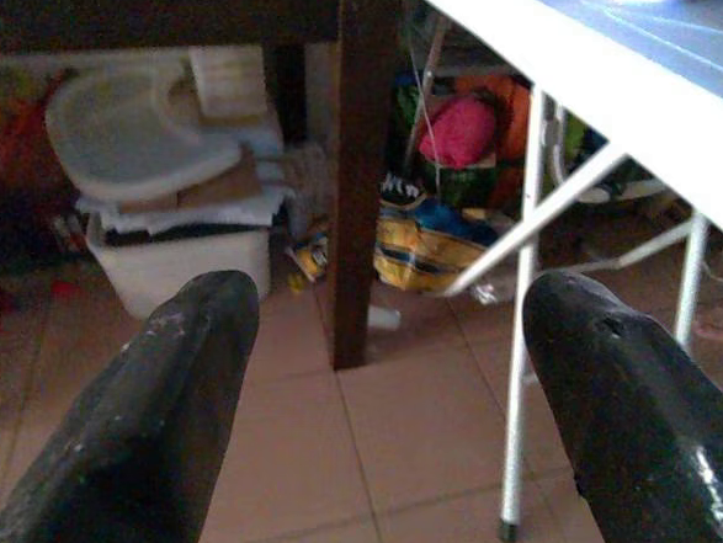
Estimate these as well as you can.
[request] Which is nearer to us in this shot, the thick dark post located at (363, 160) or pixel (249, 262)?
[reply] thick dark post located at (363, 160)
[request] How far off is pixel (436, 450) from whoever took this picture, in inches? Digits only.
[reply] 32.9
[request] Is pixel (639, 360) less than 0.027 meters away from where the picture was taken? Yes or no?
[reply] no
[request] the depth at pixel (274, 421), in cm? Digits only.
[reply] 86.4
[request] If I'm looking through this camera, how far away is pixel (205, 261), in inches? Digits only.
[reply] 36.0
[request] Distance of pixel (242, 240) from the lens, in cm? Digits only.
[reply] 89.8
